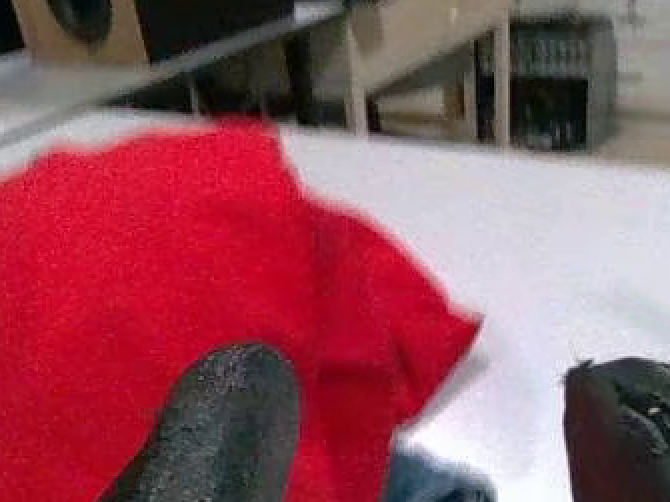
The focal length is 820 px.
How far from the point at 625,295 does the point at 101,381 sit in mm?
296

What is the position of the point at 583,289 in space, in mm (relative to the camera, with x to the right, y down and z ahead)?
(133, 21, 430)

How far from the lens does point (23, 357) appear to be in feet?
0.718

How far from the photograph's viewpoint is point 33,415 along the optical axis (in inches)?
8.24

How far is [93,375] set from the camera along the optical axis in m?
0.214

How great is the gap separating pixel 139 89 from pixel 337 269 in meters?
0.714

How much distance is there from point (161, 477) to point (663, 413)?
4.9 centimetres

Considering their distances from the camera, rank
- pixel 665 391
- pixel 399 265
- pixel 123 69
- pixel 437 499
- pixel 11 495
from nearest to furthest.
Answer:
pixel 665 391, pixel 11 495, pixel 437 499, pixel 399 265, pixel 123 69

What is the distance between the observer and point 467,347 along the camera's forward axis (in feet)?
1.217

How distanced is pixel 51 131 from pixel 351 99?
0.531m

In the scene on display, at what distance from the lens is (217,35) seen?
3.374 feet

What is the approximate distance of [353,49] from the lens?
1.221 m

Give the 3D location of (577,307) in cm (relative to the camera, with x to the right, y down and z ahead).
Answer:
(12.5, 3.0, 41.4)

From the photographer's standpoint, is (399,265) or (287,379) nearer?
(287,379)

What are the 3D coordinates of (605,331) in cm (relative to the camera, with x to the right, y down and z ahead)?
(13.2, 4.0, 39.0)

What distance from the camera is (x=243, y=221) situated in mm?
259

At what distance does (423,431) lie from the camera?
1.122 ft

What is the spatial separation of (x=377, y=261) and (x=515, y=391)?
3.96 inches

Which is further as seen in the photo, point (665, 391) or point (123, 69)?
point (123, 69)

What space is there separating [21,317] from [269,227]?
0.256 ft

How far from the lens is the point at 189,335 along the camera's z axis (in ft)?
0.741

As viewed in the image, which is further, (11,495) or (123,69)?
(123,69)

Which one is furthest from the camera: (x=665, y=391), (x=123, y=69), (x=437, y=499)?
(x=123, y=69)
